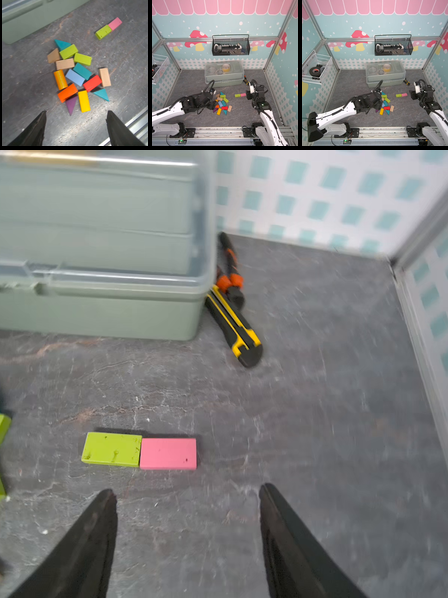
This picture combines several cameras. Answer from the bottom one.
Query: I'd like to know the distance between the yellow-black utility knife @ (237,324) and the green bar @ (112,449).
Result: roughly 8.7 inches
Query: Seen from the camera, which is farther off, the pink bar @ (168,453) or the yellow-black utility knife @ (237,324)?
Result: That's the yellow-black utility knife.
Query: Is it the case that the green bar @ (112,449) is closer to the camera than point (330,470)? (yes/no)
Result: Yes
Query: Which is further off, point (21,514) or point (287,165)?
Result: Point (287,165) is further.
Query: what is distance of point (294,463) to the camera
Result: The depth is 11.9 inches.
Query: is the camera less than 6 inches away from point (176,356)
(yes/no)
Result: No
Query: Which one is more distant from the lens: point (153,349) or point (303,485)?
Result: Point (153,349) is more distant.
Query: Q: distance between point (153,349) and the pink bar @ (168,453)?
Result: Best guess: 5.5 inches.
